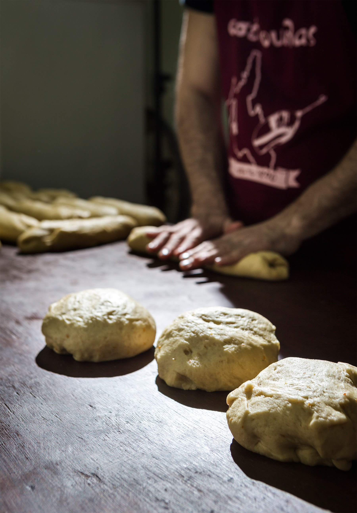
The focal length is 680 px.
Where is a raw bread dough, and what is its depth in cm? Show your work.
Pixel: (242, 268)
Endpoints: (128, 237), (288, 274)
Size in pixels = √((288 - 128)² + (274 - 237)²) = 164 px
Physical size ≈ 27.0 cm
Depth = focal length × physical size / size in pixels = 680 × 27.0 / 164 = 112.0 cm
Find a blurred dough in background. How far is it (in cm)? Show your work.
Pixel: (75, 234)
Endpoints: (17, 242), (135, 224)
Size in pixels = √((135 - 17)² + (242 - 224)²) = 119 px
Physical size ≈ 22.2 cm
Depth = focal length × physical size / size in pixels = 680 × 22.2 / 119 = 126.9 cm
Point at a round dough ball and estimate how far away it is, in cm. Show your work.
Pixel: (215, 348)
Endpoints: (155, 358), (275, 337)
Size in pixels = √((275 - 155)² + (358 - 337)²) = 122 px
Physical size ≈ 14.8 cm
Depth = focal length × physical size / size in pixels = 680 × 14.8 / 122 = 82.5 cm
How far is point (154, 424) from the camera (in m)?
0.777
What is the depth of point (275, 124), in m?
1.204
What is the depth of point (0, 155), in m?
1.841
